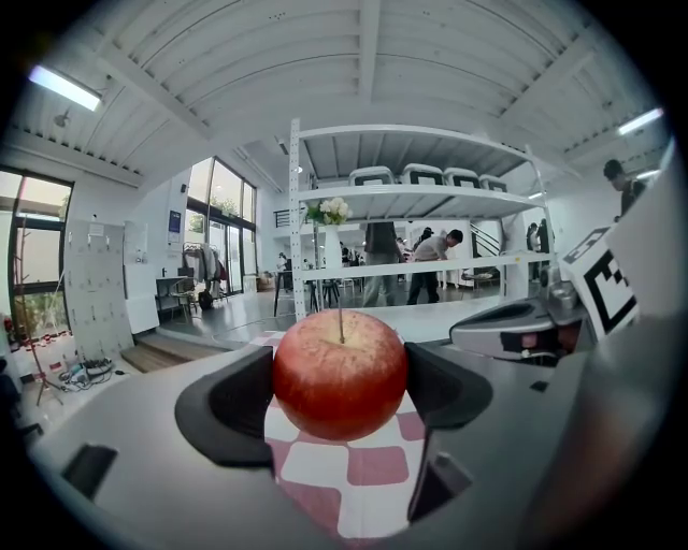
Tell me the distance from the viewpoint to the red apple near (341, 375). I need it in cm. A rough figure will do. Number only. 6
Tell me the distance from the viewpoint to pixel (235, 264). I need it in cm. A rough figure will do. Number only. 454
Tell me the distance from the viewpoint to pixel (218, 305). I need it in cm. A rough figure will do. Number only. 324
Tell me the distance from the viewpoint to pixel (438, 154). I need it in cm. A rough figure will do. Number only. 100
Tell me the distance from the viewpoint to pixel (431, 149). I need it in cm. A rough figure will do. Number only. 97
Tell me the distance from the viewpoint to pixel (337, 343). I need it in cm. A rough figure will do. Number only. 7
